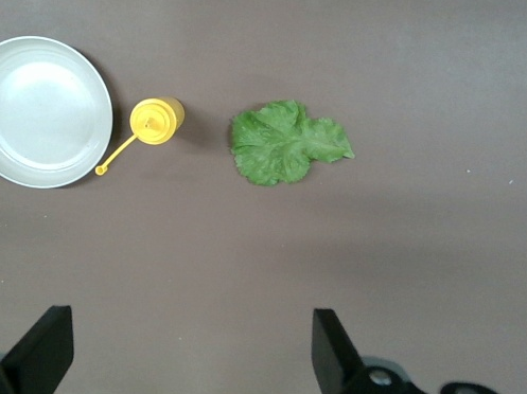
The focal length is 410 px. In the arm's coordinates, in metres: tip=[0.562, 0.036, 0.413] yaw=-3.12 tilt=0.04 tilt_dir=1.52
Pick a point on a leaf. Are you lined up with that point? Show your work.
Leaf: at (276, 138)
Spot straight below the gripper: (213, 165)
Offset right in the picture ≈ 0.085 m
Offset up in the picture ≈ 0.038 m
Picture right, in the arm's axes = (cos(yaw), sin(yaw)) = (cos(-3.12), sin(-3.12)) = (-1.000, -0.022)
Picture up, in the arm's axes = (-sin(yaw), cos(yaw)) = (0.022, -1.000)
Move = offset right × picture right + offset up × picture up = 0.085 × (-1.000, -0.022) + 0.038 × (0.022, -1.000) = (-0.084, -0.040) m
New position = tip + move = (0.562, 0.036) + (-0.084, -0.040) = (0.478, -0.004) m
Distance to move = √((-0.084)² + (-0.040)²) = 0.093 m
Lined up (within 0.02 m)? 0.093 ≥ 0.02, so no
